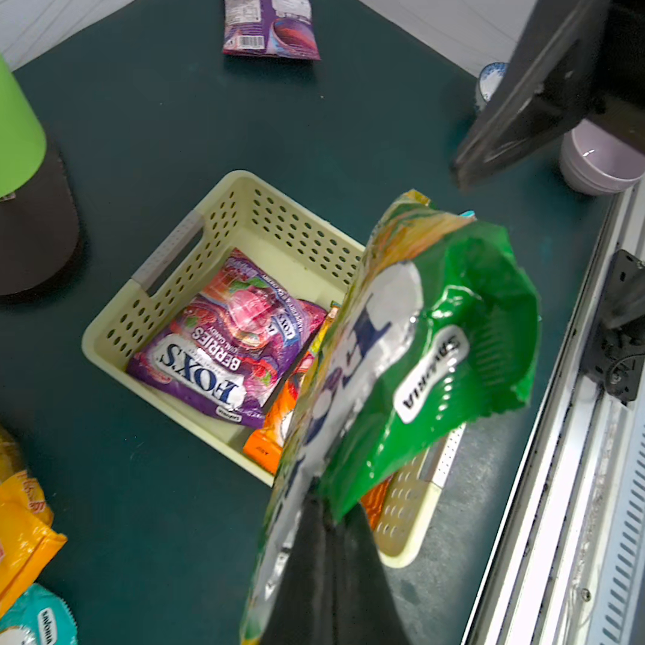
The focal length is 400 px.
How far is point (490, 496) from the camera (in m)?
0.402
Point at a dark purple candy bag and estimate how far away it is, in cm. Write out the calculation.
Position in the image: (270, 15)
Edge pixels: (224, 12), (311, 19)
Apparent span = sqrt((311 - 224)^2 + (19 - 12)^2) = 87 px
True span: about 12.1 cm
Distance from the camera = focal length * true span / apparent span = 400 * 12.1 / 87 = 55.6 cm
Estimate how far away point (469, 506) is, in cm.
39.5
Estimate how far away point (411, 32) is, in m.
0.678
